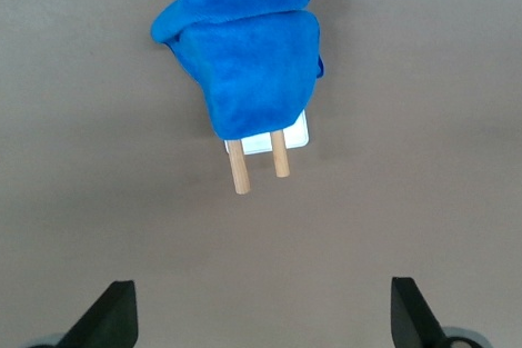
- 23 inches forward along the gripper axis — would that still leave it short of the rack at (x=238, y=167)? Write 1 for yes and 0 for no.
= 0
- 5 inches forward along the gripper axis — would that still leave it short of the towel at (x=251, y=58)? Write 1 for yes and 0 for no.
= 1
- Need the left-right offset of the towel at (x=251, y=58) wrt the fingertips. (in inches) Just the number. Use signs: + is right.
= -1.1
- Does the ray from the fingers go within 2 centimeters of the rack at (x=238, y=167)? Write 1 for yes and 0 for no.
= 0
